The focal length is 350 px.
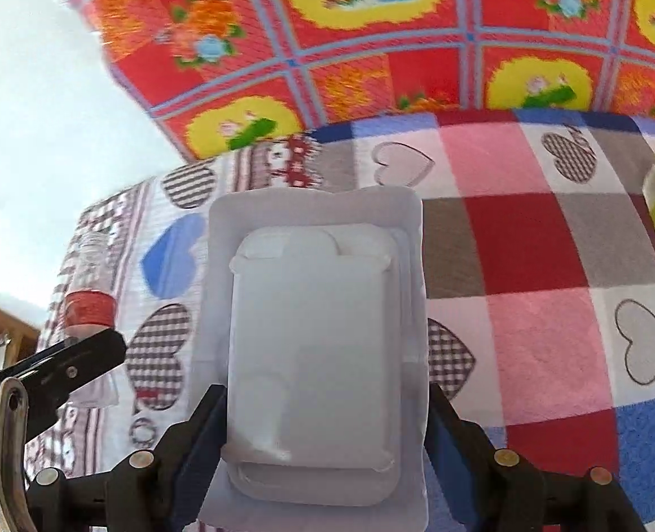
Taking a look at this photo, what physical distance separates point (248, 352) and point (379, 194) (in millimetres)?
70

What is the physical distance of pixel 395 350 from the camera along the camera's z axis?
0.325ft

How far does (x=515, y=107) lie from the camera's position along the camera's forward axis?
0.27 metres

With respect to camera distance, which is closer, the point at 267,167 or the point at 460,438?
the point at 460,438

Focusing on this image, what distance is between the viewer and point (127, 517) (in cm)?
4.7

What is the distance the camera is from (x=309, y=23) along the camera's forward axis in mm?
219

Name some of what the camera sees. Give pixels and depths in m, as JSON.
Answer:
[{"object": "white moulded plastic tray", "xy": [312, 350], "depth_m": 0.100}]

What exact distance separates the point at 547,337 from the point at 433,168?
0.492 ft

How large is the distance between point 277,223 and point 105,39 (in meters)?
0.25

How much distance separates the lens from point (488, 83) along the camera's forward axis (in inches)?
10.12

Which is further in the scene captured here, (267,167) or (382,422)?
(267,167)

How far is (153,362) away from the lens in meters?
0.24

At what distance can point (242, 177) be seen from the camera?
1.001 feet

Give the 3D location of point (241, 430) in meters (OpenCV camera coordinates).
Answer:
(-0.026, 0.049, 0.094)

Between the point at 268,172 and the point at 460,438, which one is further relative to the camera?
the point at 268,172

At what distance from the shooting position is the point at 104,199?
375 millimetres

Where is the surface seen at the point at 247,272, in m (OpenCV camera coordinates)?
(-0.026, 0.002, 0.112)

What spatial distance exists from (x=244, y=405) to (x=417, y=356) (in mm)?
57
